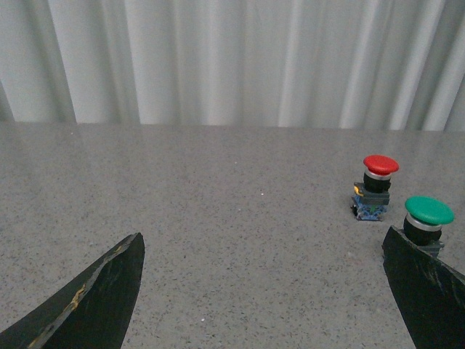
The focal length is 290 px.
the green-capped switch at (428,217) distance along gripper axis: 12 cm
left or right from the fingertips to the green-capped switch at (428,217): right
the red-capped switch at (377,185) left/right of gripper: right
the red-capped switch at (377,185) forward distance from tips along the tool axis: 21 cm
